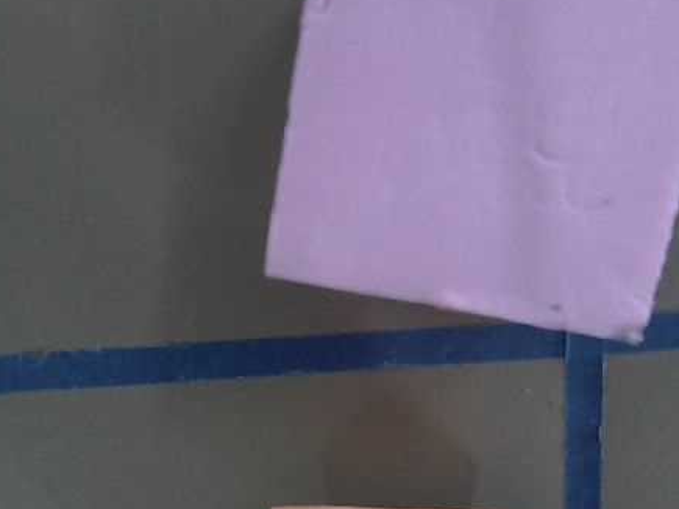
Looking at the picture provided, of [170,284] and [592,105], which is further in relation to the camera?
[170,284]

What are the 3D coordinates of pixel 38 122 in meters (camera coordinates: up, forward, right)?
(0.029, 0.164, -0.066)

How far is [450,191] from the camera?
11.0 centimetres

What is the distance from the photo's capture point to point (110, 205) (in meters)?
0.167

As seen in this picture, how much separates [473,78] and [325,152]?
2.4 centimetres

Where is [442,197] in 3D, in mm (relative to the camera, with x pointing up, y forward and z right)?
(9, 110, 16)

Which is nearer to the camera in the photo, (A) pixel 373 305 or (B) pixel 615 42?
(B) pixel 615 42

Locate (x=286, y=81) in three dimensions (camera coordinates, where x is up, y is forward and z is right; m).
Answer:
(0.038, 0.164, -0.012)

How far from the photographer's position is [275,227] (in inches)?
4.33

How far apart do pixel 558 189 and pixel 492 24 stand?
0.085ft

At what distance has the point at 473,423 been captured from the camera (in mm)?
177

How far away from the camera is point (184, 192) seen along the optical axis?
6.57 inches

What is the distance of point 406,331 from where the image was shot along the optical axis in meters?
0.173

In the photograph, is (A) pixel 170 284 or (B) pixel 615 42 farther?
(A) pixel 170 284

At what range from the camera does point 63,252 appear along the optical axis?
0.552 feet

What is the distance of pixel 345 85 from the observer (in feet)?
0.352

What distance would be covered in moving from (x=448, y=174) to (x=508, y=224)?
0.039 ft

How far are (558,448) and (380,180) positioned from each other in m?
0.103

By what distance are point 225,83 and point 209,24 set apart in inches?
0.50

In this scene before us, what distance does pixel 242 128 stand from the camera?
0.165m
